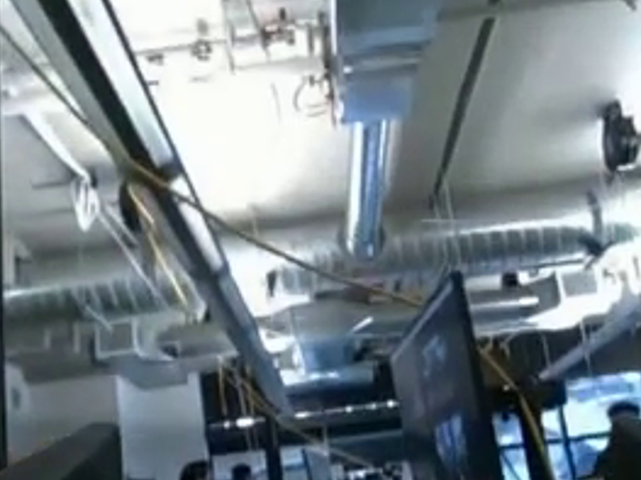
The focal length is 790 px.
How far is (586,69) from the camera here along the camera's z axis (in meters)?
3.811

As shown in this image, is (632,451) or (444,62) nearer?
(632,451)

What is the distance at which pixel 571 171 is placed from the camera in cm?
481.4

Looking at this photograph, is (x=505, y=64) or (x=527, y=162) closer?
(x=505, y=64)

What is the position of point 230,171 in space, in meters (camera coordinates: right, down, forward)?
(-0.479, -0.351, 4.198)

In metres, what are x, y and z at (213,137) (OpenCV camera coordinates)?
(-0.522, -0.487, 3.860)

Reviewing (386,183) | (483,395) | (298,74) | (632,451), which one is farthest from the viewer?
(386,183)

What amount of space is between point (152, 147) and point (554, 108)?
2.367 m

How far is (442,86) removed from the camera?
3.835m

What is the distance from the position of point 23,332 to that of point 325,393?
2210 millimetres

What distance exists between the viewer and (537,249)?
16.717 ft

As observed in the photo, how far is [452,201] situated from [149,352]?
233.9 cm

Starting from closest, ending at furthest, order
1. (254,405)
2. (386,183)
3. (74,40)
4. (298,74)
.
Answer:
(74,40), (298,74), (386,183), (254,405)

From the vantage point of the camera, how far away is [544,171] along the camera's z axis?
4.780m

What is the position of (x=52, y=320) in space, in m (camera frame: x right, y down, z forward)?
(-1.920, 0.579, 5.542)

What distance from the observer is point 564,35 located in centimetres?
355.4

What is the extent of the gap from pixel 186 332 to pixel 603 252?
2840 millimetres

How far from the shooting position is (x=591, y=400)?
5.390 metres

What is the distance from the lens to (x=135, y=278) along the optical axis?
201.44 inches

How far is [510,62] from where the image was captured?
3714mm

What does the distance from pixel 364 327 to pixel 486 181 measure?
141.8 centimetres

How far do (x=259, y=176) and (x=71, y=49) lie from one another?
7.533 ft
